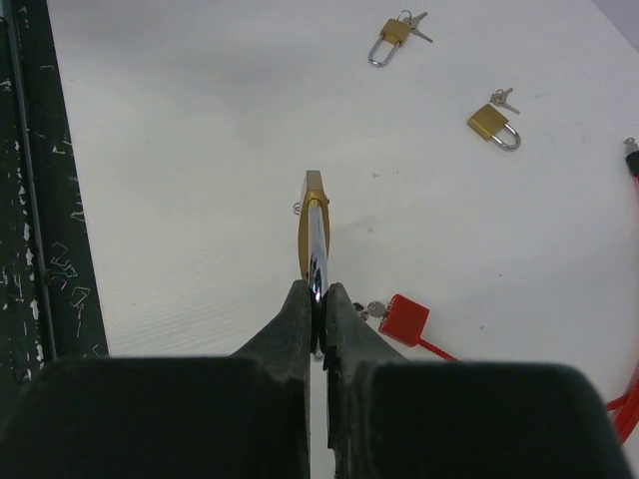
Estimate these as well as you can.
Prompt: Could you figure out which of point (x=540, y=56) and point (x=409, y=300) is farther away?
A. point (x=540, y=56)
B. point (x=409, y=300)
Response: A

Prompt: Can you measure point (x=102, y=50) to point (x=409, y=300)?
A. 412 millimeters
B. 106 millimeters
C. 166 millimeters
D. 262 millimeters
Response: A

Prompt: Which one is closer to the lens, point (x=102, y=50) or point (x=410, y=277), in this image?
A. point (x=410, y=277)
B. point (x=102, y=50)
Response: A

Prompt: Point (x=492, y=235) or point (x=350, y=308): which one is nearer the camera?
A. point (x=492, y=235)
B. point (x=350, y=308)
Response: B

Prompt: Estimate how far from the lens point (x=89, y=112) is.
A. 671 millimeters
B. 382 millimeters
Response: B

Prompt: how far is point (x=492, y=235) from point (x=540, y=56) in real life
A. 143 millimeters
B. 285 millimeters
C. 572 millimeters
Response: B

